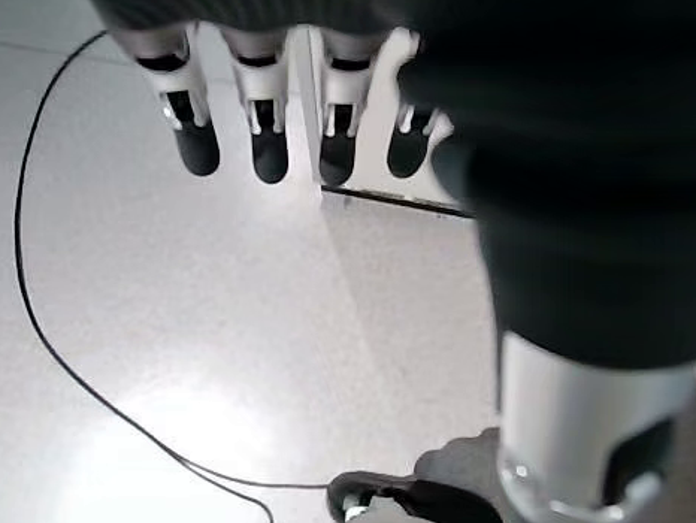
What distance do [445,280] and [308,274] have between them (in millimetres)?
194

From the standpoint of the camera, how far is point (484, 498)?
1.742 ft

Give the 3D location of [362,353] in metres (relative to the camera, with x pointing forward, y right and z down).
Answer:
(0.614, 0.019, 0.125)

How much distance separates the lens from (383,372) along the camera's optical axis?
602 mm

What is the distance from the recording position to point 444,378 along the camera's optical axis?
59.7 centimetres

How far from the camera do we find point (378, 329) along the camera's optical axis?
2.063 ft

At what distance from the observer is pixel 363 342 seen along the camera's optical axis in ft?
2.035

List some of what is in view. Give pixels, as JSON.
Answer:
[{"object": "cable", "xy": [54, 354]}]

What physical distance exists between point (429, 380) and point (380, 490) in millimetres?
158

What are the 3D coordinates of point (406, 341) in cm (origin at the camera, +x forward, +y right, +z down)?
(62.1, 7.9, 10.9)

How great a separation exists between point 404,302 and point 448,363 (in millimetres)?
103

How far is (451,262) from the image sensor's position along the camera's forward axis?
671mm

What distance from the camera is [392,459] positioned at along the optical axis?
55.1 centimetres

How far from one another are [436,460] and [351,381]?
14.3 cm

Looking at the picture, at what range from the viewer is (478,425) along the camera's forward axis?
0.570m
